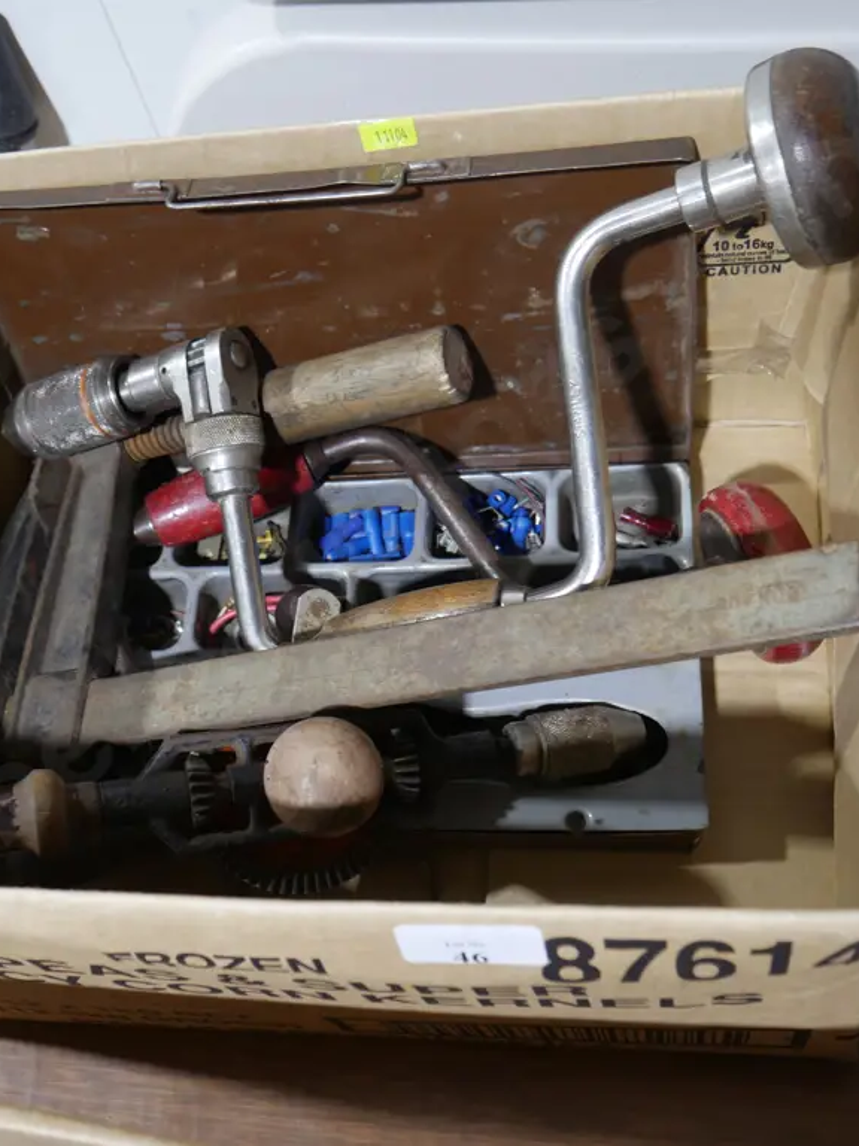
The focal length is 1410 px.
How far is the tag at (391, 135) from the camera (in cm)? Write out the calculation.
Endpoints: (359, 138), (416, 131)
Actual size ~ 2.2 cm
Size in pixels = sqrt((416 - 359)**2 + (138 - 131)**2) = 57 px
Depth = focal length * actual size / size in pixels = 1410 * 2.2 / 57 = 54.4 cm
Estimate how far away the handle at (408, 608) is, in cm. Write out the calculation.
Endpoints: (324, 625), (500, 590)
Actual size ~ 6.9 cm
Size in pixels = sqrt((500 - 324)**2 + (625 - 590)**2) = 179 px
Depth = focal length * actual size / size in pixels = 1410 * 6.9 / 179 = 54.4 cm
